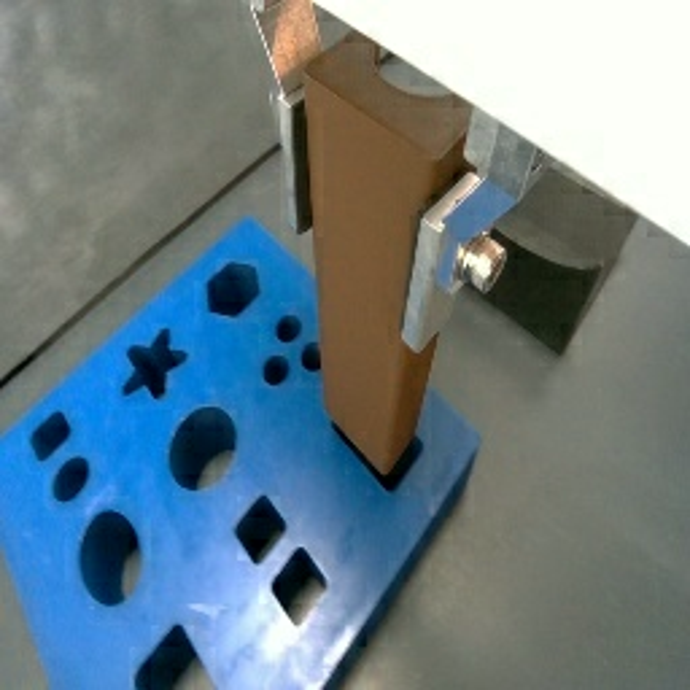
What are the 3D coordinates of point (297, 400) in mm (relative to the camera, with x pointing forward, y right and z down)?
(270, -25, 25)

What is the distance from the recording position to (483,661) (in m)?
0.24

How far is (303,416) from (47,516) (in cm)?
15.8

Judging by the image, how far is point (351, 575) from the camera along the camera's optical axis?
0.22 meters

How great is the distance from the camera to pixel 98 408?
0.28m

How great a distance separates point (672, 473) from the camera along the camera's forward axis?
0.919 feet

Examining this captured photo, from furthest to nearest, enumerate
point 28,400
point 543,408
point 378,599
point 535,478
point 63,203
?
point 63,203
point 28,400
point 543,408
point 535,478
point 378,599

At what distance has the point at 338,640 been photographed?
0.21m

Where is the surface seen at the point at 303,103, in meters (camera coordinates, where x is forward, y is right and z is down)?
(0.135, -0.011, -0.059)

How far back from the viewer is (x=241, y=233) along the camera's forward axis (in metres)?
0.34

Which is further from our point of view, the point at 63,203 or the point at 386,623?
the point at 63,203

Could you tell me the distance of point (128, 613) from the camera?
0.726 ft

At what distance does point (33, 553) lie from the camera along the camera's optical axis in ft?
0.78

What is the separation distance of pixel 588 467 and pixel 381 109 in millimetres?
256

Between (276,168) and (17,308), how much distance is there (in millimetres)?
260

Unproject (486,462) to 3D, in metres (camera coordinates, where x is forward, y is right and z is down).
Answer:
(0.294, 0.105, 0.060)

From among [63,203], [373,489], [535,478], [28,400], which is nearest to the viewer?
[373,489]

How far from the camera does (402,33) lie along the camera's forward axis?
0.286 feet

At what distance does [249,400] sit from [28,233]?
249 millimetres

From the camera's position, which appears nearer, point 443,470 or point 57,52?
point 443,470

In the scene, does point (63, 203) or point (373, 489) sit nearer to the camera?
point (373, 489)

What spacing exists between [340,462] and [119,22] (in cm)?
37.2

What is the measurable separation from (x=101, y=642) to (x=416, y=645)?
0.17m
